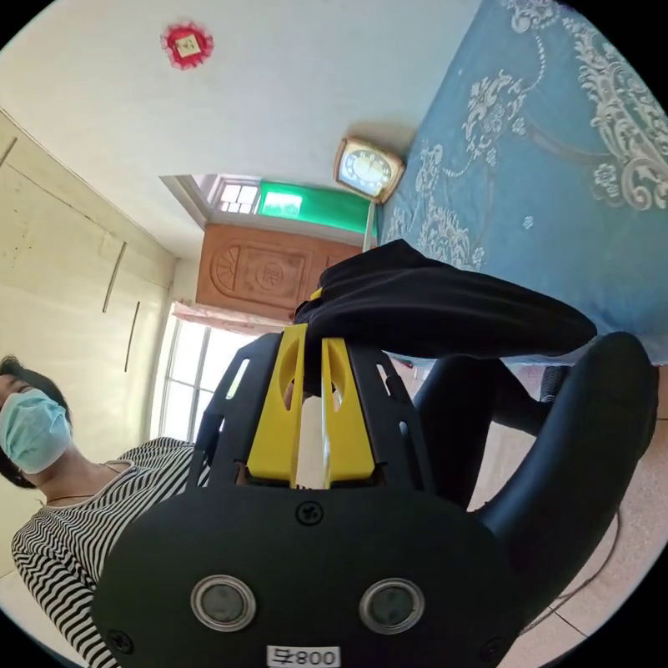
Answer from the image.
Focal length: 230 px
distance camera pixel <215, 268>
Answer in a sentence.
The camera is separated from pixel <215, 268> by 197.5 cm.
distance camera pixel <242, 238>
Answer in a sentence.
The camera is separated from pixel <242, 238> by 195.7 cm.
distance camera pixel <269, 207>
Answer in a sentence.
The camera is separated from pixel <269, 207> by 268.8 cm.
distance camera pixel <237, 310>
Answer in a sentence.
The camera is separated from pixel <237, 310> by 210.3 cm.
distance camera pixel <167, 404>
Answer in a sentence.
The camera is separated from pixel <167, 404> by 271.1 cm.
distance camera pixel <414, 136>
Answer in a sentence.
The camera is separated from pixel <414, 136> by 78.0 cm.
